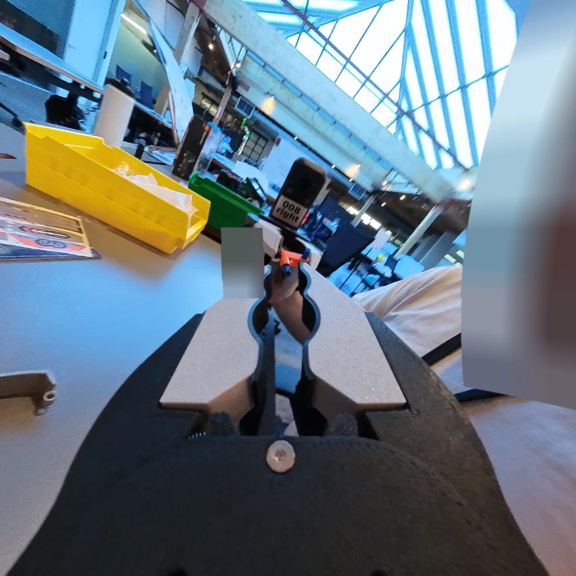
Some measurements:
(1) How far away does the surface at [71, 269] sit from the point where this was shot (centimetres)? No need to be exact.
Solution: 33 centimetres.
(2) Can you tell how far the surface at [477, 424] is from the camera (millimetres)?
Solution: 230 millimetres.
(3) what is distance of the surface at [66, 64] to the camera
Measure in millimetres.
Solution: 2256 millimetres.
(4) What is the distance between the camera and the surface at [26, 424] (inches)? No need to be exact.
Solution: 7 inches.
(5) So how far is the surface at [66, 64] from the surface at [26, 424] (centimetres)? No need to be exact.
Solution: 354 centimetres.
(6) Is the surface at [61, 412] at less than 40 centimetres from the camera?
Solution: Yep.
